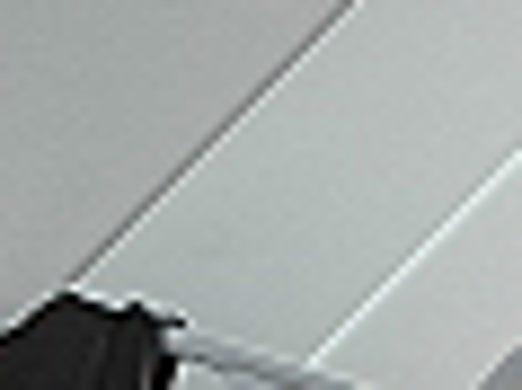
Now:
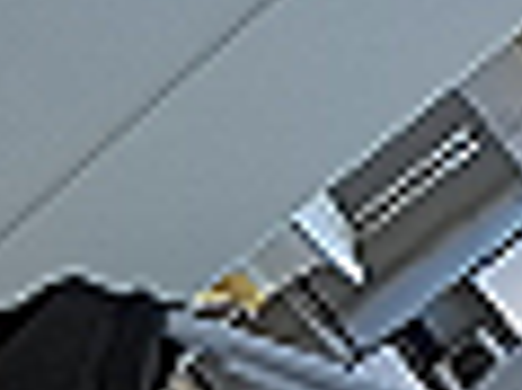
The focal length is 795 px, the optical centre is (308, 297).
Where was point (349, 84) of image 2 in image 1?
out of view
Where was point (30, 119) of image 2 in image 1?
out of view
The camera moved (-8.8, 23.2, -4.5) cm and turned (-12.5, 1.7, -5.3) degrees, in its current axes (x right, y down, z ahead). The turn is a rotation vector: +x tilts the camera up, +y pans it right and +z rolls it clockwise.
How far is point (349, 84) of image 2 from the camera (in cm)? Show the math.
In image 1: out of view, so can't triangulate
Depth ≈ 42.4 cm
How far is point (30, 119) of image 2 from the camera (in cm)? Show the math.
In image 1: out of view, so can't triangulate
Depth ≈ 44.2 cm
